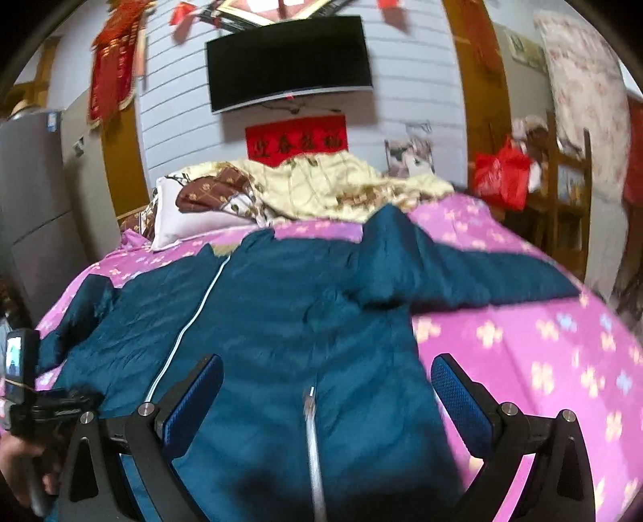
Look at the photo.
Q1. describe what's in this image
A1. A dark teal jacket is spread out on a bed with a pink floral sheet, with gripper jaws in the foreground and a flat black screen on the wall behind.

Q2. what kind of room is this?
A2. A bedroom

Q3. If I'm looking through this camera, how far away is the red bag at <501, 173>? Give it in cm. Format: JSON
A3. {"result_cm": 82.5}

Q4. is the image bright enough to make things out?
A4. Yes, the room is well lit and the main items are easy to see.

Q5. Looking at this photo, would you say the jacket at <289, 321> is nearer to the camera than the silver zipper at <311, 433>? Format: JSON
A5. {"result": false}

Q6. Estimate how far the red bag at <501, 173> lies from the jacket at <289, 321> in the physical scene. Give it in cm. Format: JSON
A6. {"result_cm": 113.9}

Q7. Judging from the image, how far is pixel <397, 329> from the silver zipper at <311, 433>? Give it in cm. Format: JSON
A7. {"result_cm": 13.7}

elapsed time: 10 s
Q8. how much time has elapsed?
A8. 10 s

